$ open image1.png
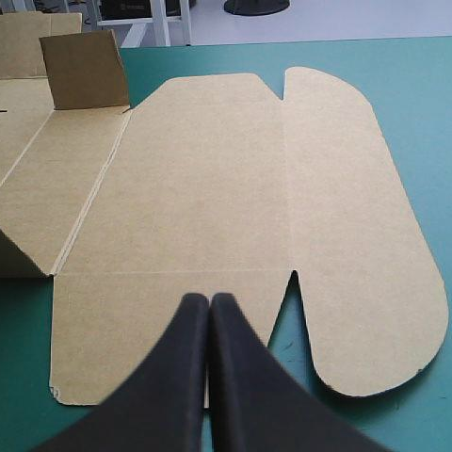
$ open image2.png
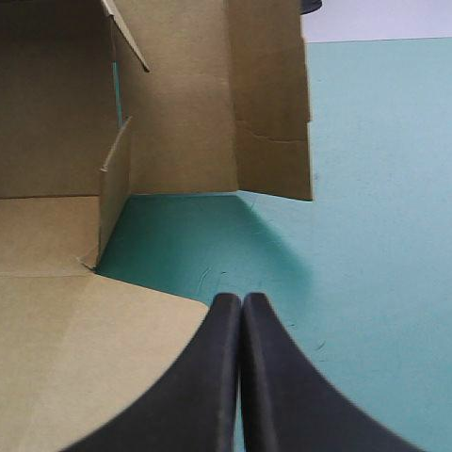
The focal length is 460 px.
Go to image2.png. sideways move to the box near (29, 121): 7.1 inches left
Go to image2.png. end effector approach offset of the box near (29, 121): 11.9 inches
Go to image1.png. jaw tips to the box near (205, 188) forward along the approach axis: 12.1 inches
